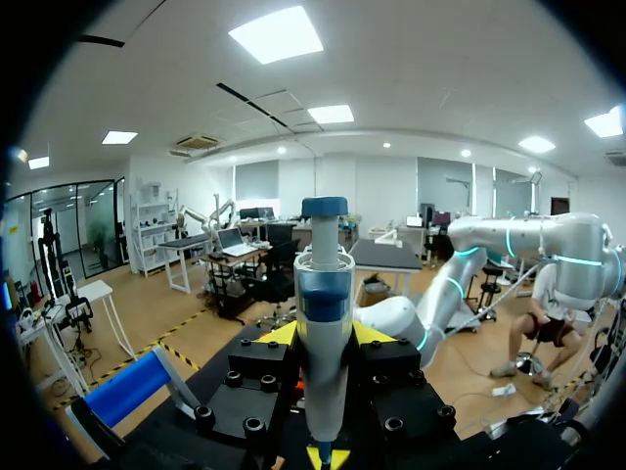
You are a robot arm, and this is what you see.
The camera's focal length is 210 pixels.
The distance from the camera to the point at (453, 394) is 101.4 centimetres.
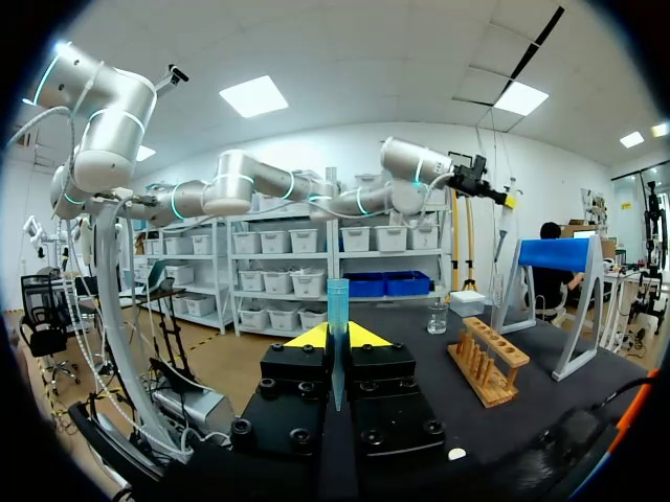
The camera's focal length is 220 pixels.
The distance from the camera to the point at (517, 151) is 228.3 centimetres.
